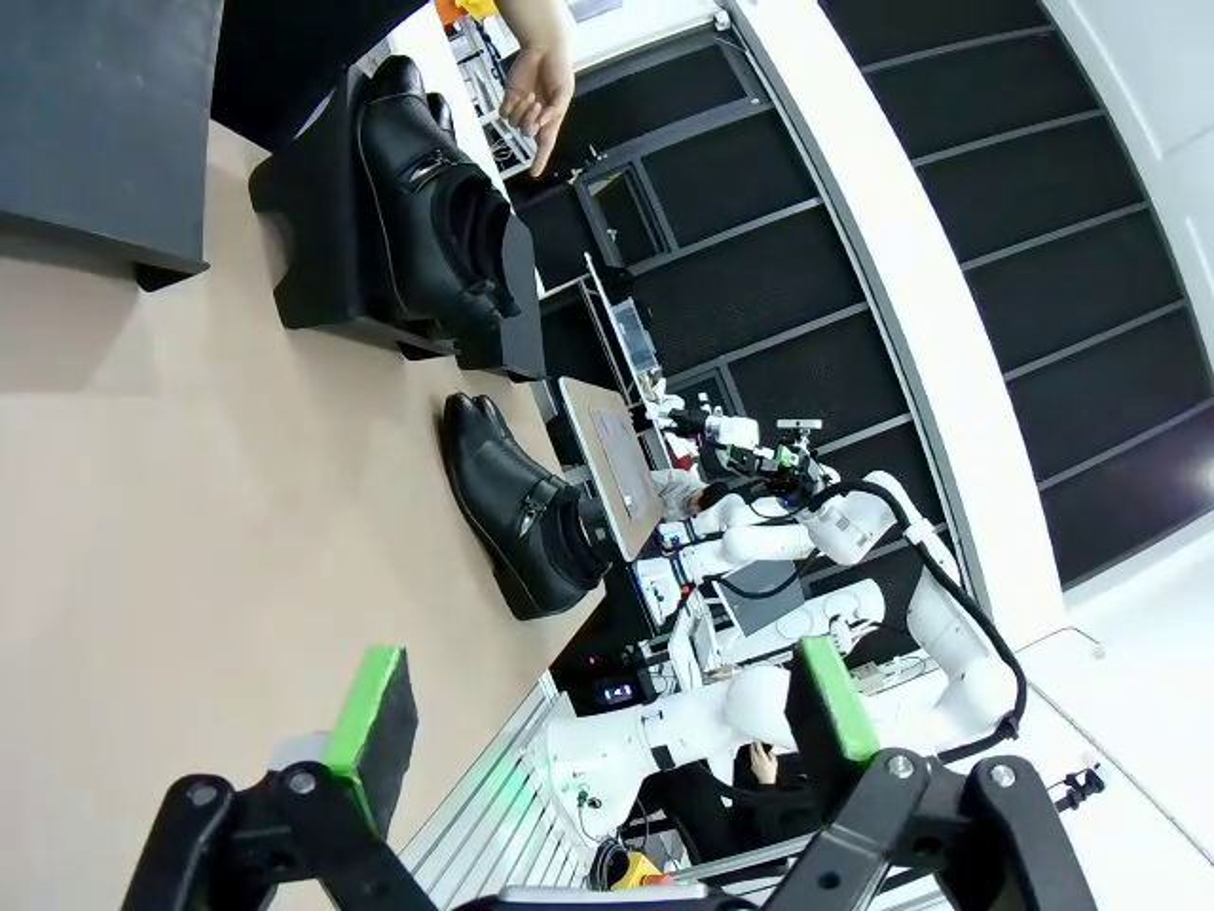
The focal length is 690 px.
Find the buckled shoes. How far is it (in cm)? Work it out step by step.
Position in the image: (511, 511)
Endpoints: (469, 399), (572, 605)
Size in the image = √((572 − 469)² + (605 − 399)²) = 230 px
Real size ≈ 25.7 cm
Depth = focal length × real size / size in the image = 690 × 25.7 / 230 = 77.1 cm
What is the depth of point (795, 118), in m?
4.47
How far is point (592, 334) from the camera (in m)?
5.39
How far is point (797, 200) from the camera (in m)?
4.75
